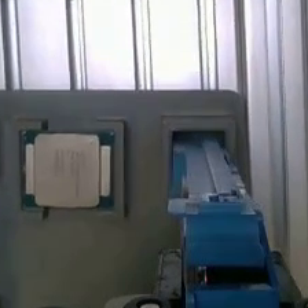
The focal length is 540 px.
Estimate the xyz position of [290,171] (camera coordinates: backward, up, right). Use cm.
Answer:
(-32.6, -1.0, 8.3)

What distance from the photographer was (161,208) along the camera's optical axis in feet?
1.07

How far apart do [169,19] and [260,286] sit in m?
0.22

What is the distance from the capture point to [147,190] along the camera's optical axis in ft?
1.07

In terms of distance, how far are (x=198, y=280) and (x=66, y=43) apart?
0.745 ft

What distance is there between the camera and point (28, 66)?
324 mm

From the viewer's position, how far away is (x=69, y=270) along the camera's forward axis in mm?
336

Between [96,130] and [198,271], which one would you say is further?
[96,130]

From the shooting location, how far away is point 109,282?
336mm

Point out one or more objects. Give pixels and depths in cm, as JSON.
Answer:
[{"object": "small square silver chip", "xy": [67, 172], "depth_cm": 31.3}]

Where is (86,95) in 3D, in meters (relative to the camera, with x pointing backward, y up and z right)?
(-0.319, 0.035, -0.040)

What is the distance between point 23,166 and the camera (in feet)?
1.04

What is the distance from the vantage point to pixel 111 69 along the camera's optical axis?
0.32 meters

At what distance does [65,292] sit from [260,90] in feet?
0.56

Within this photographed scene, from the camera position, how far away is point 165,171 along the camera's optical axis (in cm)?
31.8

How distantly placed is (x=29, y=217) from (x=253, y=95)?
0.497 feet

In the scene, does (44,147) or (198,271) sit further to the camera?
(44,147)
